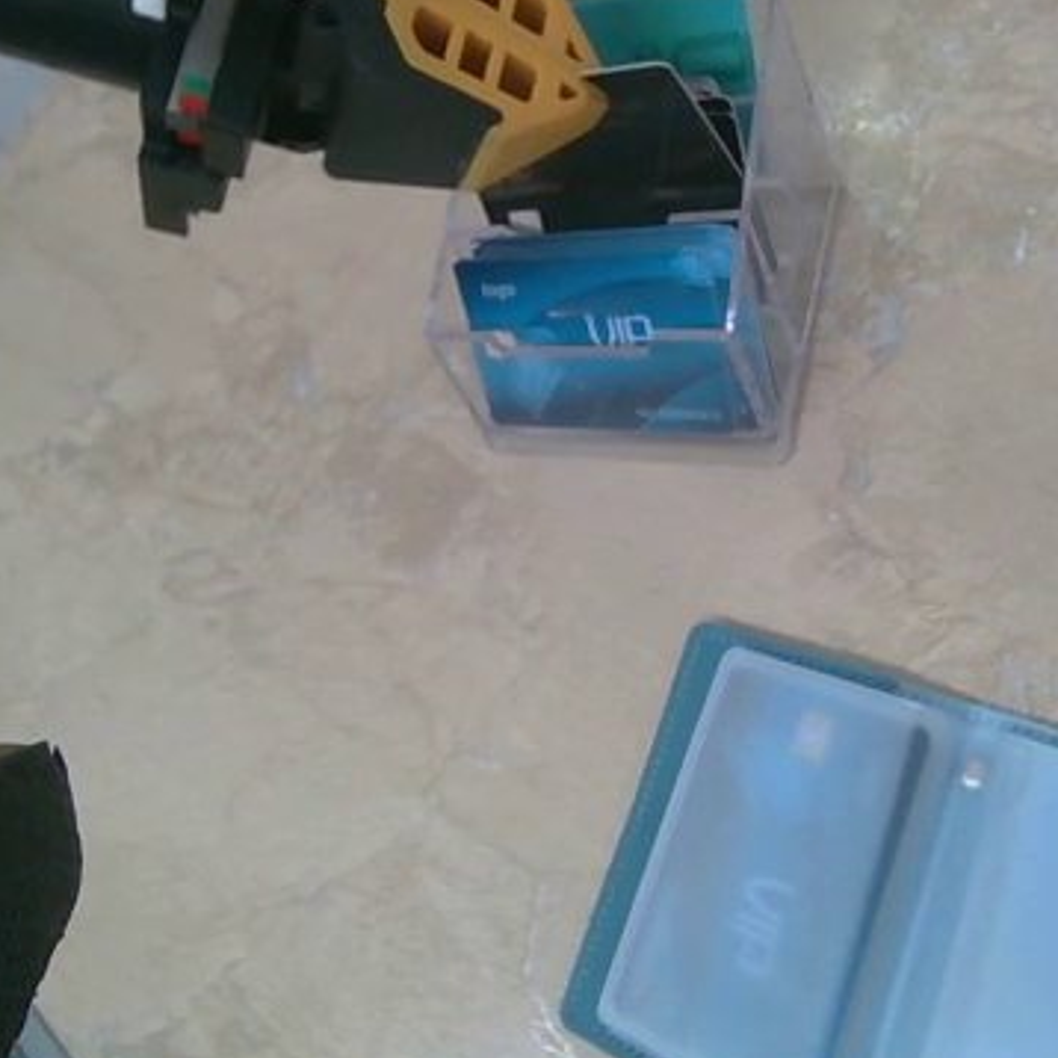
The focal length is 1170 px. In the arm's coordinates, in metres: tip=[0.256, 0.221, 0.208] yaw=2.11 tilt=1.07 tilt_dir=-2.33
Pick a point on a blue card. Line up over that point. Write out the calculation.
Blue card: pixel (769, 864)
Going straight down, the gripper lands at: (1045, 969)
Error right in the image ~ -0.058 m
Error up in the image ~ 0.023 m
Image right, in the arm's axes = (cos(yaw), sin(yaw)) = (cos(2.11), sin(2.11)) = (-0.513, 0.858)
Image up, in the arm's axes = (-sin(yaw), cos(yaw)) = (-0.858, -0.513)
Move = error right * image right + error up * image up = -0.058 * (-0.513, 0.858) + 0.023 * (-0.858, -0.513) = (0.010, -0.062) m
Target = tip + move = (0.256, 0.221) + (0.010, -0.062) = (0.266, 0.159) m
Length of the move = sqrt(0.010**2 + (-0.062)**2) = 0.063 m
Lined up to begin with (within 0.02 m)? 0.063 >= 0.02, so no
